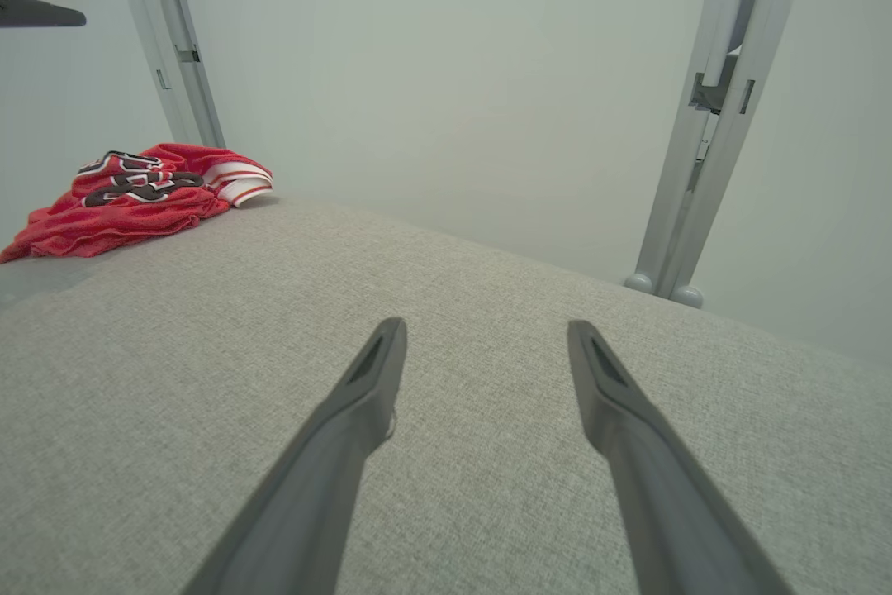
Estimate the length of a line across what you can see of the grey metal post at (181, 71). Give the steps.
Physical size ≈ 11.0 cm
Edge pixels: (152, 80), (203, 66)
Size in the image = sqrt((203 - 152)^2 + (80 - 66)^2) = 53 px
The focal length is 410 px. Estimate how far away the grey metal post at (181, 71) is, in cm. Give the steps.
Distance = focal length * physical size / size in the image = 410 * 11.0 / 53 = 85.1 cm
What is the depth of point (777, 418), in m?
0.203
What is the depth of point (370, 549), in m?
0.147
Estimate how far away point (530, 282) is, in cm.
31.4
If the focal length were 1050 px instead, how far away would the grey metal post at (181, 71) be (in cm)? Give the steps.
Distance = focal length * physical size / size in the image = 1050 * 11.0 / 53 = 217.9 cm
